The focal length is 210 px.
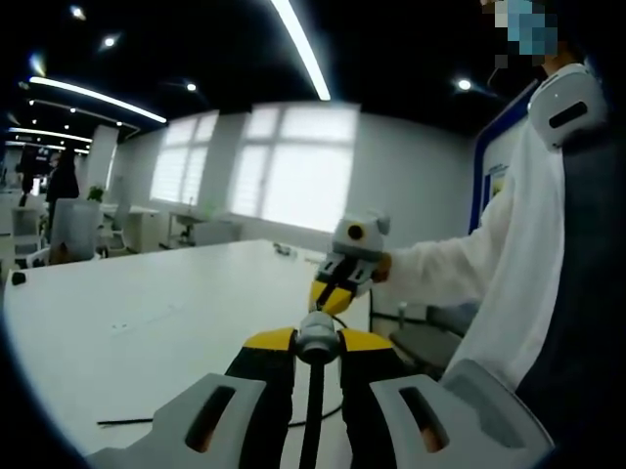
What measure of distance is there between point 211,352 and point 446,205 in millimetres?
2630

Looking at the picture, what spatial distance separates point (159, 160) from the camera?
326.5 cm

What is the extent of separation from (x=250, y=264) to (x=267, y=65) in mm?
2513

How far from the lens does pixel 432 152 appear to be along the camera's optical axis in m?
2.153

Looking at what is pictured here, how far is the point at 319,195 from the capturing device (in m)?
2.551

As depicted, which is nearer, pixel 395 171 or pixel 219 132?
pixel 395 171

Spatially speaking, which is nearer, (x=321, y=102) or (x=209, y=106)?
(x=321, y=102)

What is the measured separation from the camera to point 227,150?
2839 millimetres

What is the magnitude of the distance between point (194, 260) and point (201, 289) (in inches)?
15.72

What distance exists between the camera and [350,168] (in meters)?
2.437

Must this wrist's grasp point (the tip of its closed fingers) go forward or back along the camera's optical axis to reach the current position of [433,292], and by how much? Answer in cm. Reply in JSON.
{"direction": "forward", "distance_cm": 23.6}

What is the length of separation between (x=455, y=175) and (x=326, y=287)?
8.704 ft

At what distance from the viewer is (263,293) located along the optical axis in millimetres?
839

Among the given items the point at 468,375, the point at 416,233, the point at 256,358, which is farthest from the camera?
the point at 416,233

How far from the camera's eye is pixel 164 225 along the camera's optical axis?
3094 mm

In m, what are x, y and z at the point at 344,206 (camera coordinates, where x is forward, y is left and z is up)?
(2.482, -0.353, 0.362)

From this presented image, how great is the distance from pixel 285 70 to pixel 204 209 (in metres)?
2.414

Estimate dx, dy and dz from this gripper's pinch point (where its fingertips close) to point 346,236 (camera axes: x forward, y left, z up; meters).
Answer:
(0.198, -0.044, 0.058)

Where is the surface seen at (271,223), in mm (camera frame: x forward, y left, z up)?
(2722, 589, 176)

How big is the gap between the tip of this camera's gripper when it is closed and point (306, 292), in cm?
86.6

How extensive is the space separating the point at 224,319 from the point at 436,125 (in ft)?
9.754

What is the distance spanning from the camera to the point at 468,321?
1133 millimetres

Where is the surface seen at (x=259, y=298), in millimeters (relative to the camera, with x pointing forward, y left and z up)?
(784, 224, -249)

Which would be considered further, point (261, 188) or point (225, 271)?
point (261, 188)

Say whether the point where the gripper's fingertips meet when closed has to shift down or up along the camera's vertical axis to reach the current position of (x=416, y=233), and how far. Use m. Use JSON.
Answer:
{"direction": "up", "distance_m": 0.099}

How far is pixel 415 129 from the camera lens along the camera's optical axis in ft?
7.170

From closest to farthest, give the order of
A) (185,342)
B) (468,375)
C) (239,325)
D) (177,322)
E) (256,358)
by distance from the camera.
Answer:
(256,358) < (468,375) < (185,342) < (177,322) < (239,325)
